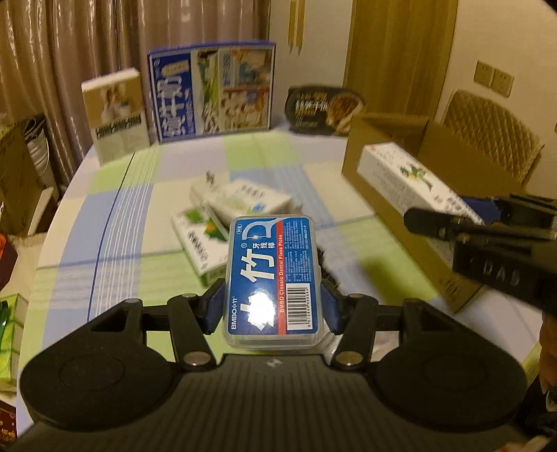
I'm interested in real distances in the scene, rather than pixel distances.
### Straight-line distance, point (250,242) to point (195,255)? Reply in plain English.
About 0.159 m.

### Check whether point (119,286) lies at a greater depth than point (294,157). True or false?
false

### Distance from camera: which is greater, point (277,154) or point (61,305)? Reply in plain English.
point (277,154)

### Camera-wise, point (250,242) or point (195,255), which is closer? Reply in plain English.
That would be point (250,242).

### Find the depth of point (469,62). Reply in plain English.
It's roughly 0.631 m from the lens.

